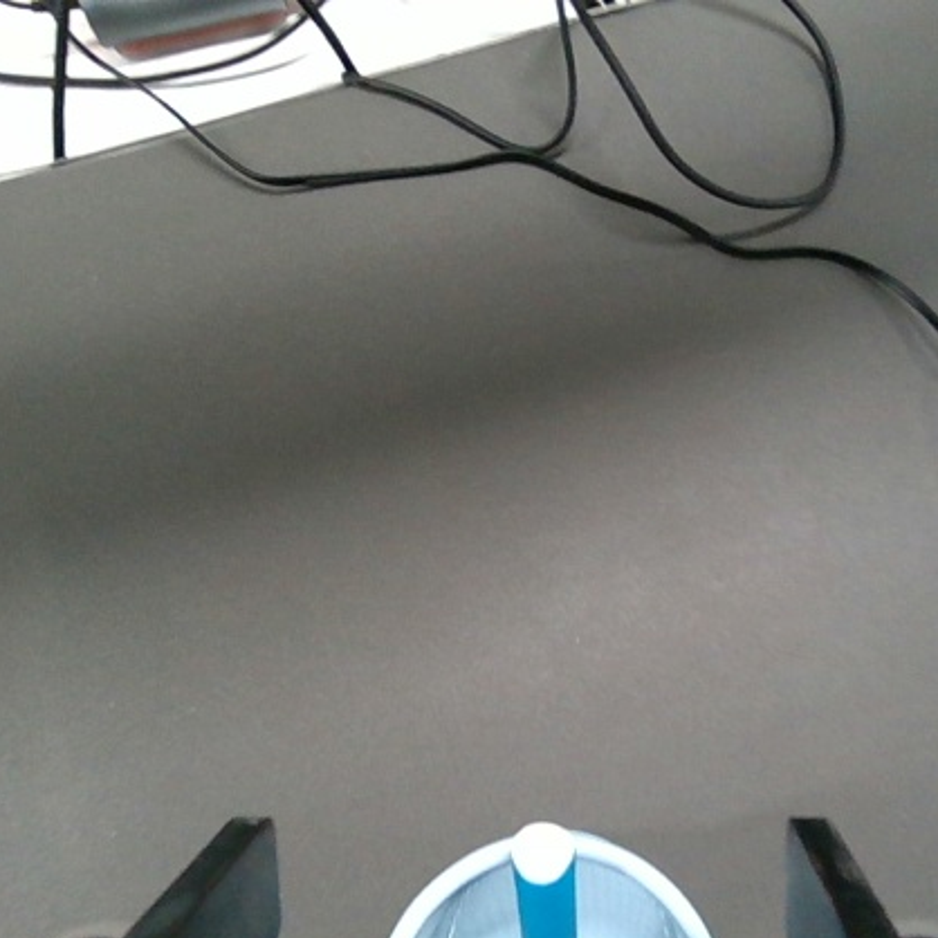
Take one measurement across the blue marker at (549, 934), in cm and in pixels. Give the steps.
True size ≈ 1.4 cm
Opposite edges: (522, 935), (578, 933)
Size in the image = √((578 - 522)² + (935 - 933)²) = 56 px
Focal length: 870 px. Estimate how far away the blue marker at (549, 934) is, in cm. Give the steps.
Depth = focal length · true size / size in the image = 870 · 1.4 / 56 = 21.8 cm
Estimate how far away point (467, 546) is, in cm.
35.1
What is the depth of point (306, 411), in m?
0.369
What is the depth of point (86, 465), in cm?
35.9
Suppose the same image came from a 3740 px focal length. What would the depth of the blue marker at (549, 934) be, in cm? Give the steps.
Depth = focal length · true size / size in the image = 3740 · 1.4 / 56 = 93.5 cm
